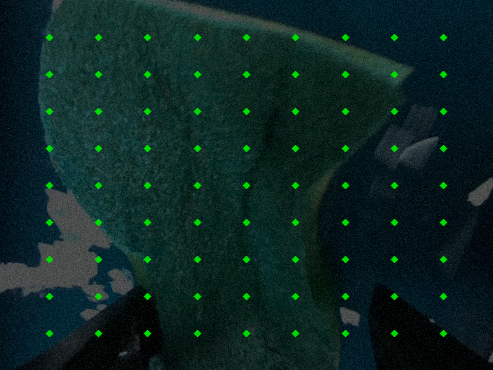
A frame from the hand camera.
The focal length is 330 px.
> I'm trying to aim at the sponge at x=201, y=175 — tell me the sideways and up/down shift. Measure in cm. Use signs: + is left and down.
[+1.2, -4.2]
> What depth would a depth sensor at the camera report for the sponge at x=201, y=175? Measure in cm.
7.2
